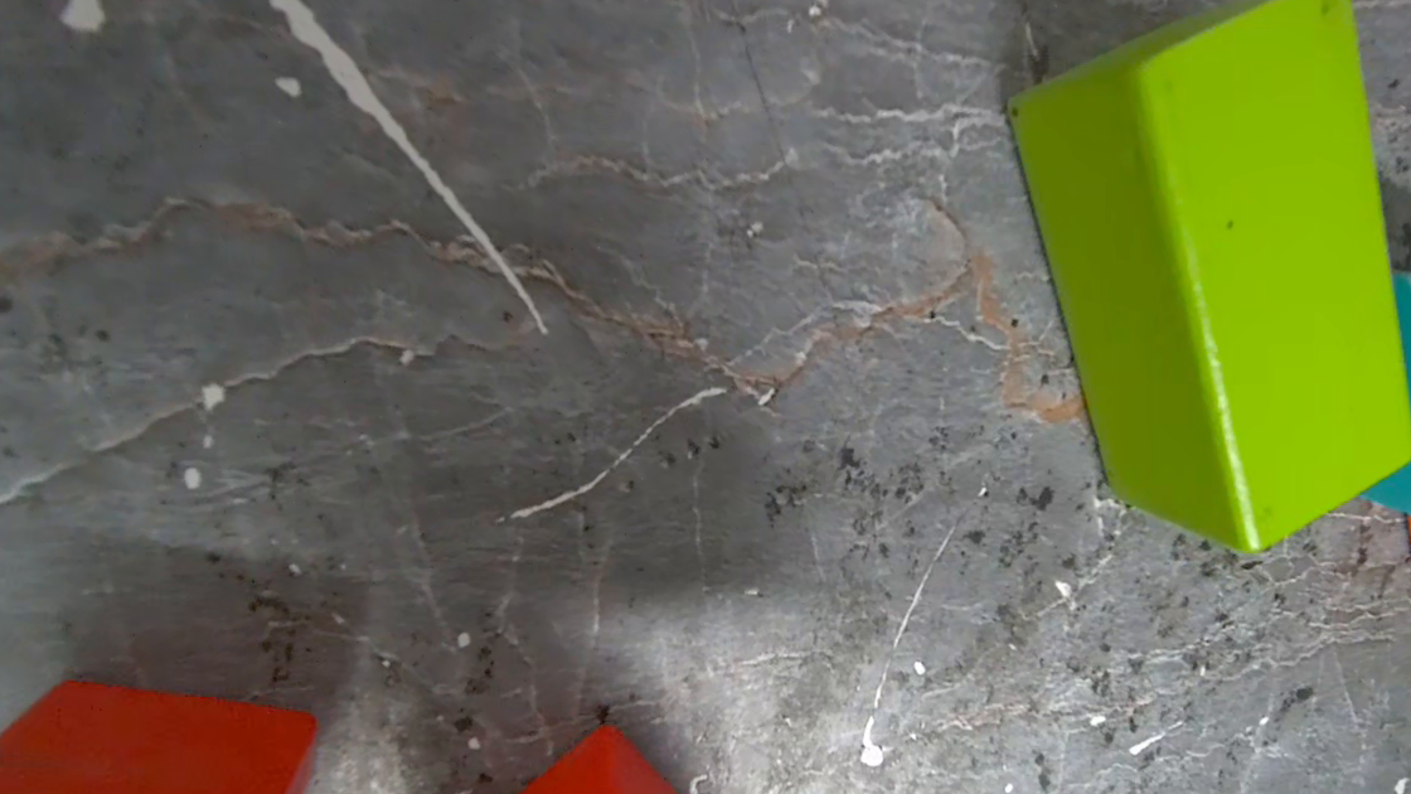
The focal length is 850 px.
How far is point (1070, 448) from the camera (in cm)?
13.4
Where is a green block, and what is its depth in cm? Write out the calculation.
Position in the image: (1197, 156)
Edge pixels: (1171, 25), (1305, 523)
Span in the image = √((1305 − 1171)² + (523 − 25)²) = 516 px
Real span ≈ 6.1 cm
Distance = focal length × real span ÷ span in the image = 850 × 6.1 ÷ 516 = 10.0 cm
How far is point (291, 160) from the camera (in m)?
0.10
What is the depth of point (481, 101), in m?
0.10
